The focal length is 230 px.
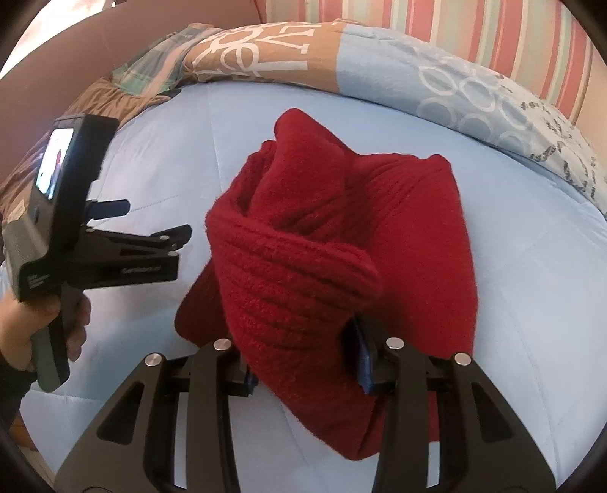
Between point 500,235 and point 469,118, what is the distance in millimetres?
300

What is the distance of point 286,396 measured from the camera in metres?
0.078

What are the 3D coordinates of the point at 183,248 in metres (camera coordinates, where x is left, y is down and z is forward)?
(0.126, 0.007, 0.223)

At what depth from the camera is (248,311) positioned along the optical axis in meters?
0.075

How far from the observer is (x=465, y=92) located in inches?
13.13

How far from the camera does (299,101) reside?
447mm

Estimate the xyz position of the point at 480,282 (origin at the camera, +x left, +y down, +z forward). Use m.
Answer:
(-0.185, 0.042, 0.191)

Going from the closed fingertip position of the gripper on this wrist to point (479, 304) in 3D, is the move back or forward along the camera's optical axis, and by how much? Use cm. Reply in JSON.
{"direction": "forward", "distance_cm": 4.9}

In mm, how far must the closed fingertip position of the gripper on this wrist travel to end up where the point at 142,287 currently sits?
176

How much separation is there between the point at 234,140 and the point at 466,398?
15.91 inches

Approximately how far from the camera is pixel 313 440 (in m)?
0.122

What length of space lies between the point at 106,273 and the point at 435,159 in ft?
0.990

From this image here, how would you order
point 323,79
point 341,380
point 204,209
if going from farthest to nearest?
point 323,79, point 204,209, point 341,380

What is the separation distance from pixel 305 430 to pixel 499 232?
314mm

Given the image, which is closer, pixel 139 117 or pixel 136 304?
pixel 136 304

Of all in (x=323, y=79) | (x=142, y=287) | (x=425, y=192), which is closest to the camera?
(x=425, y=192)

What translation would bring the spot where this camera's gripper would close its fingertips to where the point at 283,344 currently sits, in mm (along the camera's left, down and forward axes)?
(8, -3, -57)

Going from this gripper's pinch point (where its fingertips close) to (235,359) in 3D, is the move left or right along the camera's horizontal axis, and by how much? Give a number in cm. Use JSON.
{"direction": "left", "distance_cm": 2.5}

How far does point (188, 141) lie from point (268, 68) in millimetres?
314

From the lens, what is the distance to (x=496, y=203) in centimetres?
26.0

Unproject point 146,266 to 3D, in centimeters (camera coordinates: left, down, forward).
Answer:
(10.6, 1.6, 13.3)

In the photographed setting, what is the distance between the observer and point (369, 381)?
66 mm

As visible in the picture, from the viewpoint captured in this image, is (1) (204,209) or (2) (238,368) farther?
(1) (204,209)

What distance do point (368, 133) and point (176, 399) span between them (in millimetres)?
412

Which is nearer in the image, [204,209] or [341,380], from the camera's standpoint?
[341,380]

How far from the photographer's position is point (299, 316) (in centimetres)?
7.2

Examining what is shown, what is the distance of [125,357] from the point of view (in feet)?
0.489
